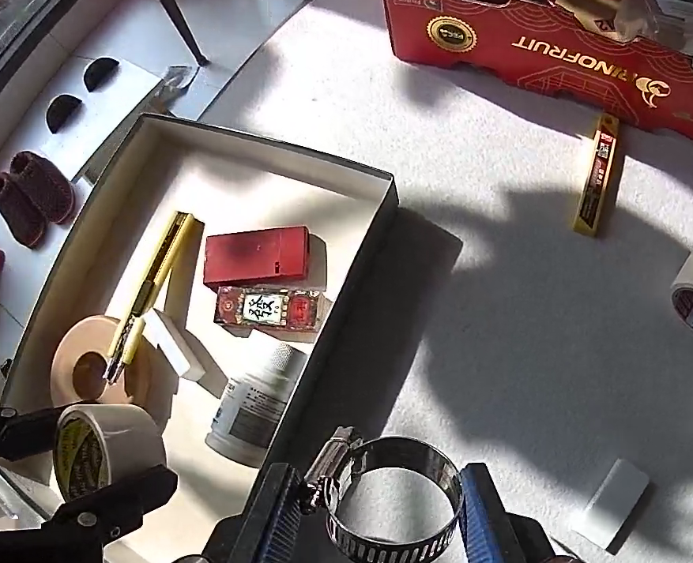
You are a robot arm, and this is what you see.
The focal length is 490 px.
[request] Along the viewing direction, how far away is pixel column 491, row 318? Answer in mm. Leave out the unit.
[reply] 278
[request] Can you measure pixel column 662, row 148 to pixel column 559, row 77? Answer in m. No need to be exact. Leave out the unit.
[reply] 0.09
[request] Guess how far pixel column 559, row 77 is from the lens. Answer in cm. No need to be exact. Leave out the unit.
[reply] 30
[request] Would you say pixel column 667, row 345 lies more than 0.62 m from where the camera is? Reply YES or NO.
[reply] NO
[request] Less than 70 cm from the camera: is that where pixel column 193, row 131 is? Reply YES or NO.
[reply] YES
